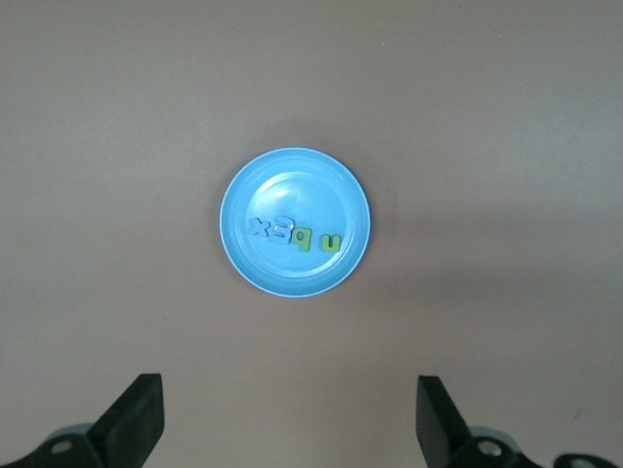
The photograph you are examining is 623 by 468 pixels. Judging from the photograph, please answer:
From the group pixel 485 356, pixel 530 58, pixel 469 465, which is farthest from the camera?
pixel 485 356

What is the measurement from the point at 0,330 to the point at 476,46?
77.6cm

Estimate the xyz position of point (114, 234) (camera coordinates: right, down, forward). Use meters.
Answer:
(-0.275, 0.000, 0.602)

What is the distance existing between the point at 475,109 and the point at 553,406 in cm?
44.8

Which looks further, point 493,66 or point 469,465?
point 493,66

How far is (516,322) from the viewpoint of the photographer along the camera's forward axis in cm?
61.2

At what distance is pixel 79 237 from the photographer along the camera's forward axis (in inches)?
23.76

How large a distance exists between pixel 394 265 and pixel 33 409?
571 millimetres

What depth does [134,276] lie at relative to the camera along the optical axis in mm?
609

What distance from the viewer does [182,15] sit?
0.57m

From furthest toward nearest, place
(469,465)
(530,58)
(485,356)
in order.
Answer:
(485,356) → (530,58) → (469,465)

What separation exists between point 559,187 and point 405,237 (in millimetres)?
223

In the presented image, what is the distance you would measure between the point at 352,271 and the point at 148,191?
304 mm

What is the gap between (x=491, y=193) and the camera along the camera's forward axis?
1.938 ft

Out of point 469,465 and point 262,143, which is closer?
point 469,465

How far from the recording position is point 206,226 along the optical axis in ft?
1.97

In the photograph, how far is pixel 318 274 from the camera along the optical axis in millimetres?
594

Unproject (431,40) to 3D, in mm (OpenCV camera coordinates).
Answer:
(159, -256, 568)

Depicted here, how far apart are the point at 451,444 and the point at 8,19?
28.24 inches

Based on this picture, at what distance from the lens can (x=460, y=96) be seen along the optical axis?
1.890 ft

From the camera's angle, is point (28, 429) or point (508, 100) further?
point (28, 429)

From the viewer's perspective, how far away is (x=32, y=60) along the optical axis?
0.58 m

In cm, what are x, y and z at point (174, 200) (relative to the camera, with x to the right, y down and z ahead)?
(-18.8, -4.6, 59.6)
